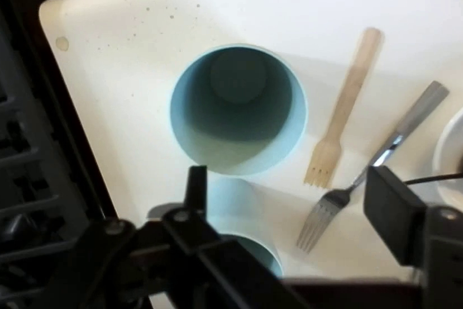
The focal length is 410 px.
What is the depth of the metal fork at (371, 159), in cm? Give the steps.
Physical size ≈ 21.2 cm
Edge pixels: (296, 246), (439, 83)
Size in pixels = √((439 - 296)² + (246 - 83)²) = 217 px
Depth = focal length · physical size / size in pixels = 410 · 21.2 / 217 = 40.1 cm
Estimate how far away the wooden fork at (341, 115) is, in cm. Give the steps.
Physical size ≈ 15.7 cm
Edge pixels: (314, 185), (375, 28)
Size in pixels = √((375 - 314)² + (185 - 28)²) = 168 px
Depth = focal length · physical size / size in pixels = 410 · 15.7 / 168 = 38.3 cm
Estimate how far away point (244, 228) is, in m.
0.297
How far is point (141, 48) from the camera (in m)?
0.378
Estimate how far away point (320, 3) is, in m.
0.349
